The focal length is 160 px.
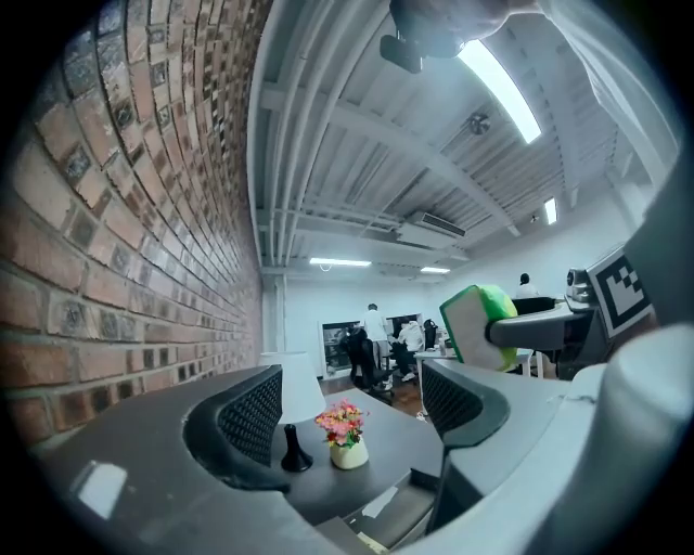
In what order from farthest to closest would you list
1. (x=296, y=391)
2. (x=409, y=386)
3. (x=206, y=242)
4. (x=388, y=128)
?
(x=409, y=386) > (x=388, y=128) > (x=206, y=242) > (x=296, y=391)

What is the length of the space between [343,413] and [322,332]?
3723 millimetres

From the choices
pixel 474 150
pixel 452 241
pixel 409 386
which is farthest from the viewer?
pixel 452 241

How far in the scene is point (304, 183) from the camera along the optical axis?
1.493m

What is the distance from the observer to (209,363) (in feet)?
1.832

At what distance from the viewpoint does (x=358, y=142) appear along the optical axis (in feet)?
4.863

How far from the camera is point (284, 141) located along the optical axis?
1.089 meters

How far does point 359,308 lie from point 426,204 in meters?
3.084

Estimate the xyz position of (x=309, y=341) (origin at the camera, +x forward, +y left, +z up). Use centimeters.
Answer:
(369.1, 96.3, -152.4)

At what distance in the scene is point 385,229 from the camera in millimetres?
2765

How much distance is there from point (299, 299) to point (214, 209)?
137.07 inches

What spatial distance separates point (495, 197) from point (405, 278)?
10.063 ft

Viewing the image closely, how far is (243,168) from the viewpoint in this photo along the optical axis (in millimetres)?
958

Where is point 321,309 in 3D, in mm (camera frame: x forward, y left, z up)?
(4079, 725, -799)

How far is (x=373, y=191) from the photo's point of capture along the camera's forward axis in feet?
7.111

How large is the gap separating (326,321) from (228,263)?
3331 mm

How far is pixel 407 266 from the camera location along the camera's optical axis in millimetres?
4807

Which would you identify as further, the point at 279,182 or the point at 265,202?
the point at 265,202

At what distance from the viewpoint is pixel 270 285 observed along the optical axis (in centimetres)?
384.1

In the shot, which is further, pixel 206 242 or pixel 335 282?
pixel 335 282

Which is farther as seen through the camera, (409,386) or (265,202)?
(409,386)

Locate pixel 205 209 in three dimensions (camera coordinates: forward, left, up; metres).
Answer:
(0.520, 0.600, 0.285)

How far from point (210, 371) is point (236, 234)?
96.2cm
